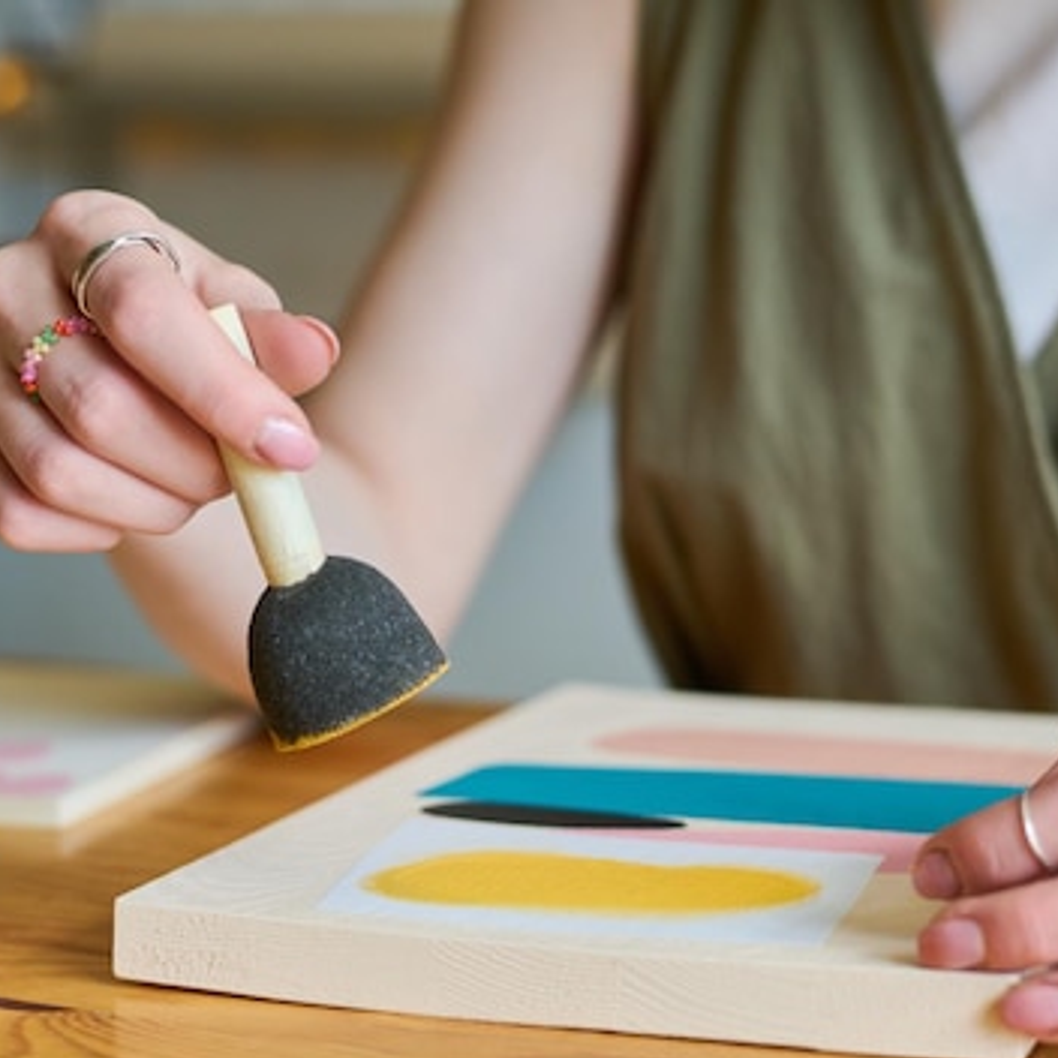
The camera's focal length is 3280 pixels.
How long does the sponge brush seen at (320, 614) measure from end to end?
10 centimeters
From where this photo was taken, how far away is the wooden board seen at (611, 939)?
70 centimeters
